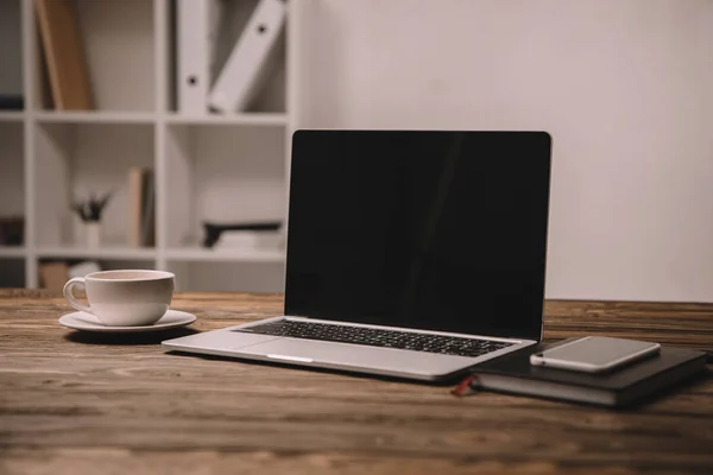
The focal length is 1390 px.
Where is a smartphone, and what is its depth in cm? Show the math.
Pixel: (594, 354)
Endpoints: (530, 360), (660, 348)
Size in pixels = √((660 - 530)² + (360 - 348)²) = 131 px
Physical size ≈ 12.1 cm
Distance from the camera = focal length × physical size / size in pixels = 1390 × 12.1 / 131 = 128.4 cm
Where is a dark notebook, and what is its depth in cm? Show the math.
Pixel: (590, 384)
Endpoints: (471, 384), (701, 372)
Size in pixels = √((701 - 471)² + (384 - 372)²) = 230 px
Physical size ≈ 21.0 cm
Distance from the camera = focal length × physical size / size in pixels = 1390 × 21.0 / 230 = 126.9 cm
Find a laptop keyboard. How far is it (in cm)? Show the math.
Pixel: (379, 339)
Endpoints: (239, 329), (512, 343)
Size in pixels = √((512 - 239)² + (343 - 329)²) = 273 px
Physical size ≈ 28.9 cm
Distance from the camera = focal length × physical size / size in pixels = 1390 × 28.9 / 273 = 147.1 cm
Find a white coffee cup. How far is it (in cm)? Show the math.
Pixel: (124, 296)
Endpoints: (64, 296), (171, 296)
Size in pixels = 171 - 64 = 107 px
Physical size ≈ 11.8 cm
Distance from the camera = focal length × physical size / size in pixels = 1390 × 11.8 / 107 = 153.3 cm
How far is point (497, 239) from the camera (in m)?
1.483
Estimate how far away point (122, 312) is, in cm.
152.8
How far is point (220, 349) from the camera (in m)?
1.417
